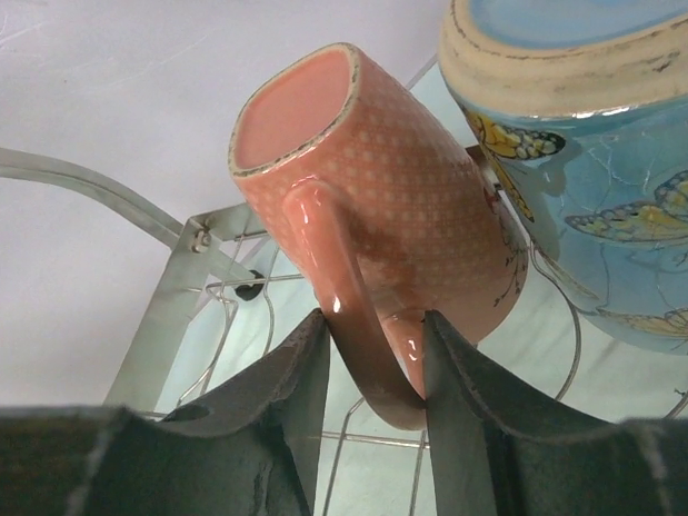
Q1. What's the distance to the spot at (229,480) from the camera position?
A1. Depth: 5 centimeters.

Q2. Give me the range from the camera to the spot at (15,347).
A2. Close to 42 centimeters.

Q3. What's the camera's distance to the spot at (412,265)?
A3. I'd estimate 15 centimeters.

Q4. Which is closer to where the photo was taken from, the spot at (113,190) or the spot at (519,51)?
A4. The spot at (519,51) is closer to the camera.

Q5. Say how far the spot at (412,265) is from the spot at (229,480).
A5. Looks like 10 centimeters.

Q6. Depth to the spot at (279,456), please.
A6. Estimated at 7 centimeters.

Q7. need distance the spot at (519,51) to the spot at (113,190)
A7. Just about 26 centimeters.

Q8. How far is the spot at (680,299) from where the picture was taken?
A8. I'd say 11 centimeters.

